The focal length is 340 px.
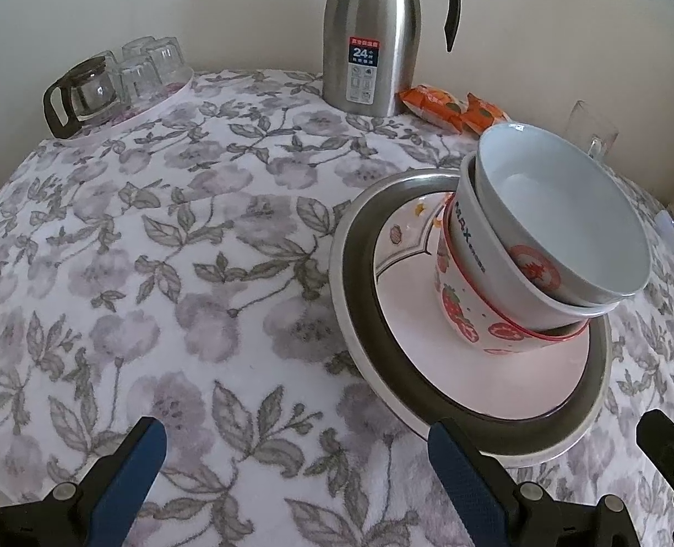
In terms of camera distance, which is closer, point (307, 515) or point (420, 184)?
point (307, 515)

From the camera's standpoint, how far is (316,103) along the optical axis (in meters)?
0.45

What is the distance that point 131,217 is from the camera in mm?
301

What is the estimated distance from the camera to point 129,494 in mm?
65

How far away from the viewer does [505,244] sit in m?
0.14

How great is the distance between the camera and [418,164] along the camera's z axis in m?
0.38

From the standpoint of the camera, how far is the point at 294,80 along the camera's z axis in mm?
497

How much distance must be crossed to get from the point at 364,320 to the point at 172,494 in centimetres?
17.2

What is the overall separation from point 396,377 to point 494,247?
8.4 cm

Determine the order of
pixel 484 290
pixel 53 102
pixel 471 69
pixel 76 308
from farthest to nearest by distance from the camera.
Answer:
pixel 471 69
pixel 53 102
pixel 76 308
pixel 484 290

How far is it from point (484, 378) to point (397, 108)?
1.263ft

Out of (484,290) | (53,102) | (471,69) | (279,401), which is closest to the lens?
(484,290)

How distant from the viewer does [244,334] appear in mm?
241

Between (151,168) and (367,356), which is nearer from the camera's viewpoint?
(367,356)

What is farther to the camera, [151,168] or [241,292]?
[151,168]

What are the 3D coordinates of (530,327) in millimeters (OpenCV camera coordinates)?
(101, 24, 153)

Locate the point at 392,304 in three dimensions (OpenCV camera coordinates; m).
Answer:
(0.034, 0.018, 0.204)

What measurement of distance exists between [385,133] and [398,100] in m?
0.07

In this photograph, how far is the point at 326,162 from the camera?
1.188 ft

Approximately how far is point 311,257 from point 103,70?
1.584 ft

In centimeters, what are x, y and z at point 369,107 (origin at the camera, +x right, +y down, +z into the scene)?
(5.0, -22.8, 42.3)

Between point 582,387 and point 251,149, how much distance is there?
0.39m

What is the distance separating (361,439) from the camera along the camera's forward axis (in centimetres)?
20.5
